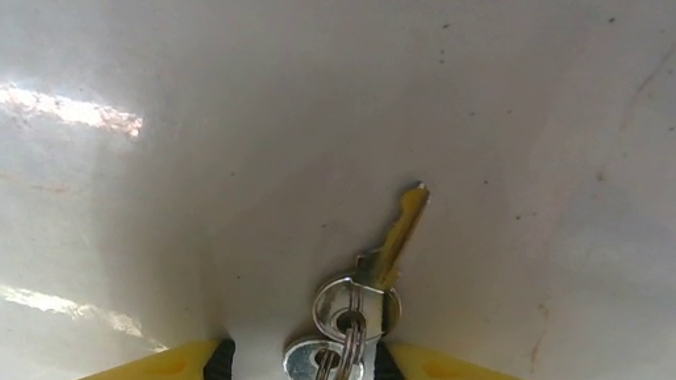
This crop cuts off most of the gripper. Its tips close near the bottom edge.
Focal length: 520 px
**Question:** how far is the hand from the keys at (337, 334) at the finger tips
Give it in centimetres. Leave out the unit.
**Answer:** 1.2

